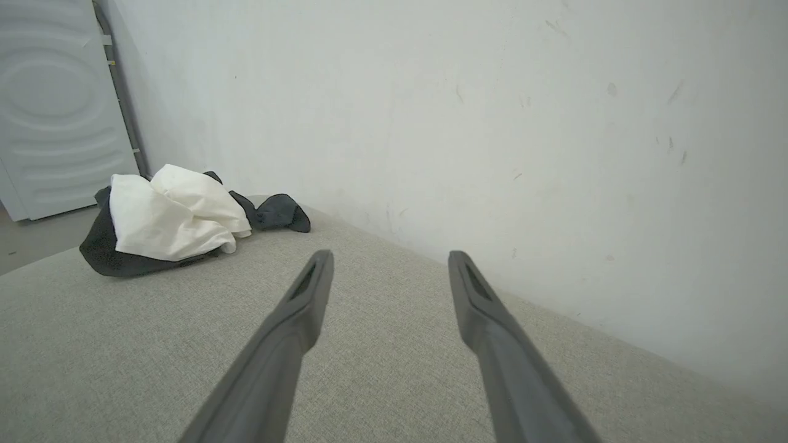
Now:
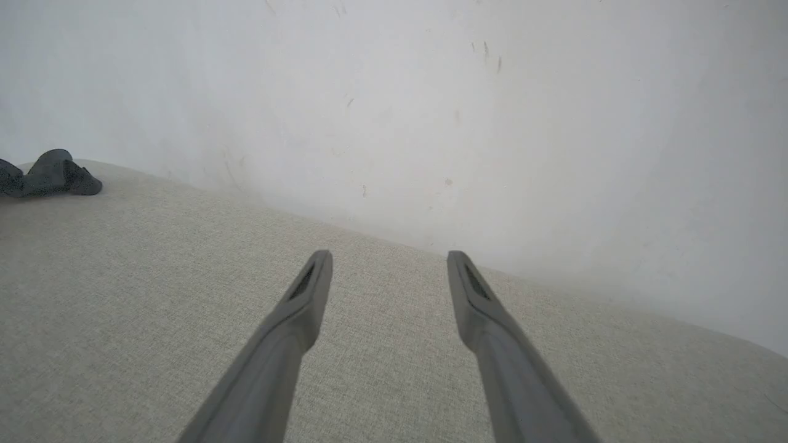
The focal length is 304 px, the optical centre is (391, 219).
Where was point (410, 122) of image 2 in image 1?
[576, 199]
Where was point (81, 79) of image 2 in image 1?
[286, 135]
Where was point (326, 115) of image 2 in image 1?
[491, 184]
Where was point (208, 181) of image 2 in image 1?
[367, 224]
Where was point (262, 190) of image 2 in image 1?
[413, 238]
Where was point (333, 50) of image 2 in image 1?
[509, 134]
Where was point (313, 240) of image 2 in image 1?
hidden
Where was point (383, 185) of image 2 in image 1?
[535, 251]
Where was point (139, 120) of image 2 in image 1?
[323, 170]
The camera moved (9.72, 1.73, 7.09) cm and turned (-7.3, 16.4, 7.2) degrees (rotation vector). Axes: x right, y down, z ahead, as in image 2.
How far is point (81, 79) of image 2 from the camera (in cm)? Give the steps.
Same point in image 1: (286, 135)
Lens distortion: too large to triangulate
Estimated depth ≈ 54.3 cm
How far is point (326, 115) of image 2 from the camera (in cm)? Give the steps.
Same point in image 1: (491, 184)
Lens distortion: small
Without the rotation = (491, 184) rotated by (7.3, -16.4, -7.2) degrees = (395, 140)
Disparity in x = 395 − 326 = 69 px
Pixels from centre = 395 − 391 = 4 px
Depth = (focal length × move right − pixels from centre × move ahead) / disparity = (304 × 9.72 − 4 × 7.09) / 69 = (2954.88 − 28.36) / 69 = 2926.52 / 69 = 42.4 cm
